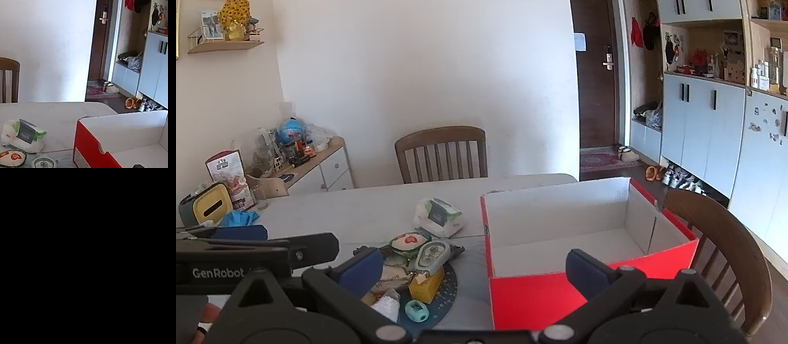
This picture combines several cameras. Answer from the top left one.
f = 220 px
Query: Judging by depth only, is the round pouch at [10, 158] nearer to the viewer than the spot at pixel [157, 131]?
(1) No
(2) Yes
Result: (2) Yes
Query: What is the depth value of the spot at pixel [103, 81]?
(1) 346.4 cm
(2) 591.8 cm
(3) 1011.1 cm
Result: (1) 346.4 cm
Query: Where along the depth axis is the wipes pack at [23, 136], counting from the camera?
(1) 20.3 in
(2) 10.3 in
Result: (1) 20.3 in
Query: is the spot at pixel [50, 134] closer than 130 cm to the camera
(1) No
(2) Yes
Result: (2) Yes
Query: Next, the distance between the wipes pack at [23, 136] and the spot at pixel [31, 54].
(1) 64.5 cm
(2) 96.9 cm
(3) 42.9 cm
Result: (2) 96.9 cm
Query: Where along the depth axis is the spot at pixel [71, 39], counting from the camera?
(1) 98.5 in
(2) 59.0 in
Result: (2) 59.0 in
